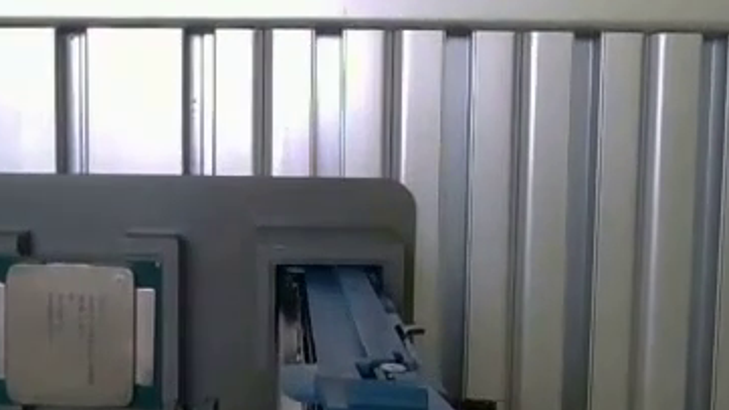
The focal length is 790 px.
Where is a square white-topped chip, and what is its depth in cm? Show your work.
Pixel: (67, 312)
Edges: (69, 265), (69, 404)
Span in the image = 404 - 265 = 139 px
True span ≈ 4.1 cm
Depth = focal length * true span / span in the image = 790 * 4.1 / 139 = 23.3 cm
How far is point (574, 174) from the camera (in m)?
0.247
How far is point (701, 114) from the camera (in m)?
0.246
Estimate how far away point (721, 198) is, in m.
0.247
